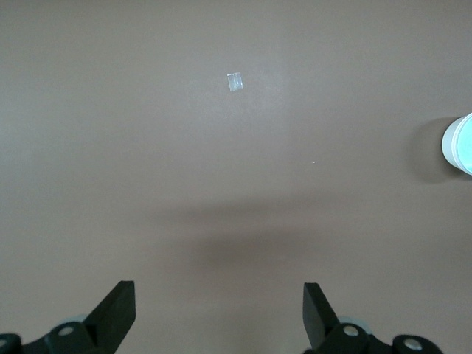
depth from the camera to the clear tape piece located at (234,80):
0.519 metres
